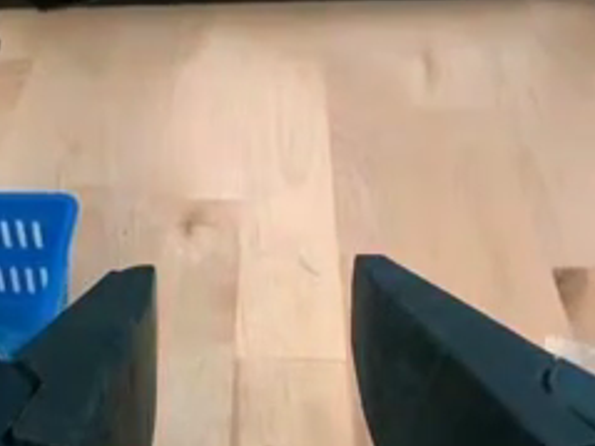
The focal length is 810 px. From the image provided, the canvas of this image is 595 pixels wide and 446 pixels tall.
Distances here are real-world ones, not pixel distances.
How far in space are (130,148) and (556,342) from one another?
9.14 inches

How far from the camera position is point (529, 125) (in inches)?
18.10

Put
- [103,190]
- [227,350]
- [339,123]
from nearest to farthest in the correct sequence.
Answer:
[227,350]
[103,190]
[339,123]

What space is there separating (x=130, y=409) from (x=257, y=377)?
10.28 inches

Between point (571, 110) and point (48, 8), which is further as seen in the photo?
point (48, 8)

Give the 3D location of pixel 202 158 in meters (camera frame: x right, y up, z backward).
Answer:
(-0.052, 0.035, -0.436)

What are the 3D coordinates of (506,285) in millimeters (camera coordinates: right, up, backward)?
(90, -26, -378)

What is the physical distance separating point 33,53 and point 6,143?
0.310ft

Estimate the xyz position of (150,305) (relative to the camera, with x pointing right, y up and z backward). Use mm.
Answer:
(-17, -9, -91)

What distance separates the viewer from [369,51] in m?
0.51

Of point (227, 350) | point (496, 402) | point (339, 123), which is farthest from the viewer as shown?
point (339, 123)

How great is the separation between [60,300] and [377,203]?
171mm

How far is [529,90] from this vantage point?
0.48 meters

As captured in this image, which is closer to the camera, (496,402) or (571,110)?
(496,402)

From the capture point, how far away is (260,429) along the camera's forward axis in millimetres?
321

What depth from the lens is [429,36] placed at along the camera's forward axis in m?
0.53

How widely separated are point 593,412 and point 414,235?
0.33 m

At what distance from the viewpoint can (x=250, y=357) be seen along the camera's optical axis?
0.34m

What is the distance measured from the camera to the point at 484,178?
1.406ft

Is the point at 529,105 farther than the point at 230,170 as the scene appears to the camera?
Yes

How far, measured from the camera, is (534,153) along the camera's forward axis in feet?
1.46

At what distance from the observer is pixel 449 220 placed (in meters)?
0.41

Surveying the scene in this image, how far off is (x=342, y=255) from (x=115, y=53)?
0.730 ft
